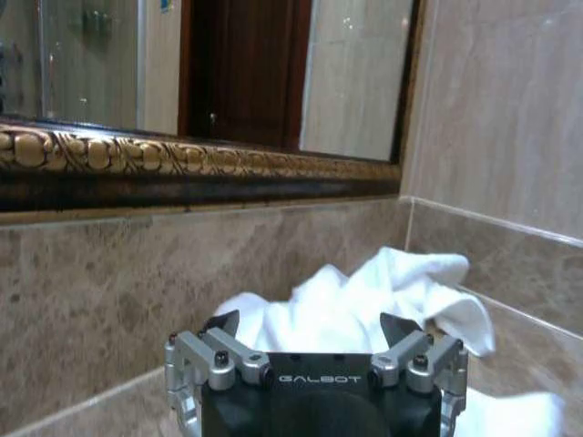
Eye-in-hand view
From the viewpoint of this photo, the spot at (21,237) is twenty-two centimetres away.
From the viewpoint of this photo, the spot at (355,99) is seventy-eight centimetres away.
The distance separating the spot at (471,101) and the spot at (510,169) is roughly thirteen centimetres.
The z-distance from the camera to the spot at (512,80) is fifty-six centimetres.
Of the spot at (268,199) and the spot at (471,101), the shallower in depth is the spot at (268,199).
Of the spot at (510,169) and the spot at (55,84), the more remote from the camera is the spot at (55,84).
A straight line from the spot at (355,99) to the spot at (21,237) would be seventy-one centimetres long.
